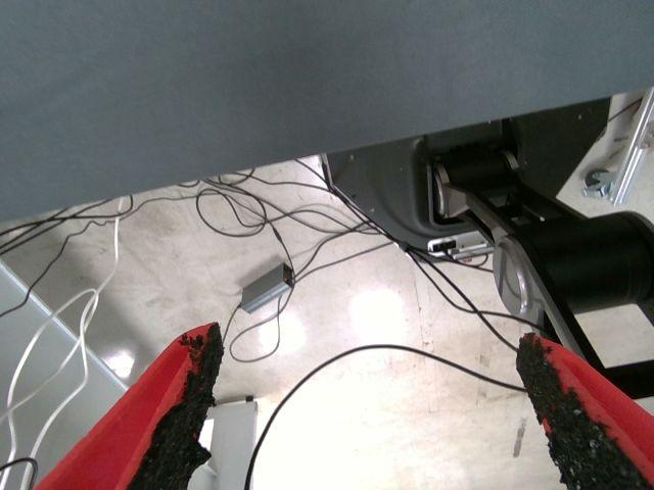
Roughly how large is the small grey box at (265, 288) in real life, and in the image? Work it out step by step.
True size ≈ 23.6 cm
Endpoints: (241, 304), (291, 272)
Size in the image = √((291 − 241)² + (304 − 272)²) = 59 px
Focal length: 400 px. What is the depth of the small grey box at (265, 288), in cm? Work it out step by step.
Depth = focal length × true size ÷ size in the image = 400 × 23.6 ÷ 59 = 160.0 cm
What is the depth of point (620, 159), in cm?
136.2
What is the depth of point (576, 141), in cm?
91.5
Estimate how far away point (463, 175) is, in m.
0.869
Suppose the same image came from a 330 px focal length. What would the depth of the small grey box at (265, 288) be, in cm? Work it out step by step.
Depth = focal length × true size ÷ size in the image = 330 × 23.6 ÷ 59 = 132.0 cm
